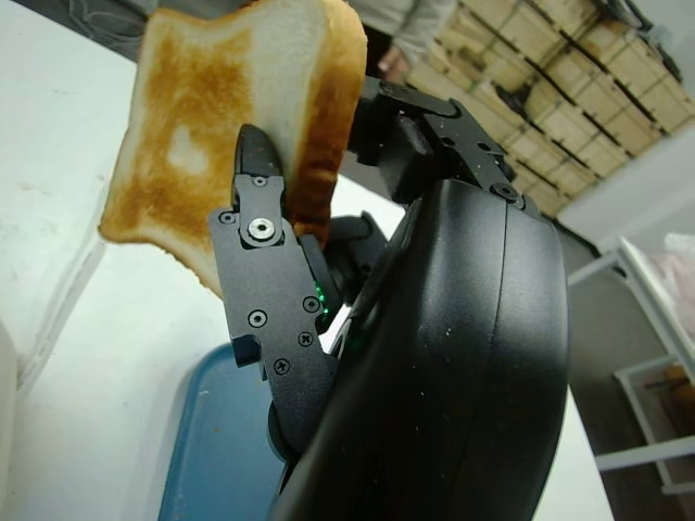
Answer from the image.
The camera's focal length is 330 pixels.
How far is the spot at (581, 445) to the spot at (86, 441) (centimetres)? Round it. The distance is about 51 centimetres.
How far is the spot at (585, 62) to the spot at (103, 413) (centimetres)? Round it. The distance is about 295 centimetres.
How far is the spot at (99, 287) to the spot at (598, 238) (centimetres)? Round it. The distance is about 368 centimetres.
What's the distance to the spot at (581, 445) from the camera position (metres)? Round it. 0.39 metres or so.
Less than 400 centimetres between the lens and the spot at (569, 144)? yes
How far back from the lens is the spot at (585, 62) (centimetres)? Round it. Maybe 211 centimetres.
